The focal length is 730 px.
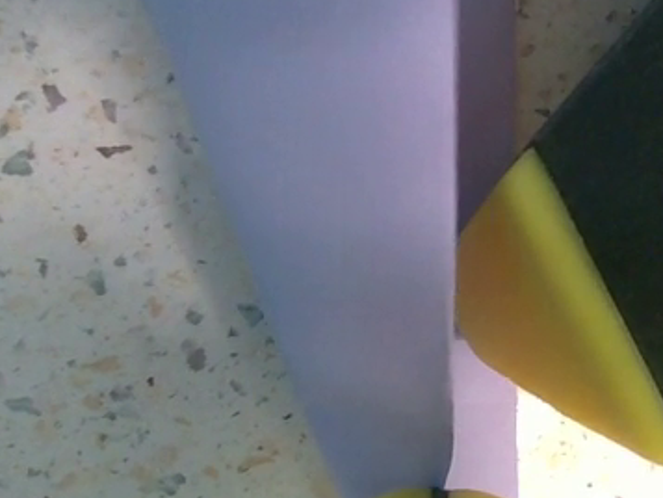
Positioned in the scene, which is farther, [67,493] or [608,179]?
[67,493]

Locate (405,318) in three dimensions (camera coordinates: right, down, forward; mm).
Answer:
(10, 9, 94)

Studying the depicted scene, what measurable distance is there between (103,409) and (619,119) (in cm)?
8.0

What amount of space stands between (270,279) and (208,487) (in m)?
0.032

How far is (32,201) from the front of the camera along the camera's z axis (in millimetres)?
102

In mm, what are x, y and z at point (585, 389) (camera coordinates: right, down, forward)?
(27, 15, 74)

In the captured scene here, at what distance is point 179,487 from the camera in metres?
0.107

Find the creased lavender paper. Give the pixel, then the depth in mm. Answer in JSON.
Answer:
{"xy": [329, 136], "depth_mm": 93}

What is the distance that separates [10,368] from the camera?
4.09 inches

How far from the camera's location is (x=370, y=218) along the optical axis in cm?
9.4

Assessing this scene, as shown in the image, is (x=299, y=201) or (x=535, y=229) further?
(x=299, y=201)

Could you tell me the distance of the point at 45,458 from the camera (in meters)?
0.105

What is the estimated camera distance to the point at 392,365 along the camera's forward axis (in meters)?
0.096

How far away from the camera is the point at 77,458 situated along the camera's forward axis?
10.5 cm

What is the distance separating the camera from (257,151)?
0.314 feet

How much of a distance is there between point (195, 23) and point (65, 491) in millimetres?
66
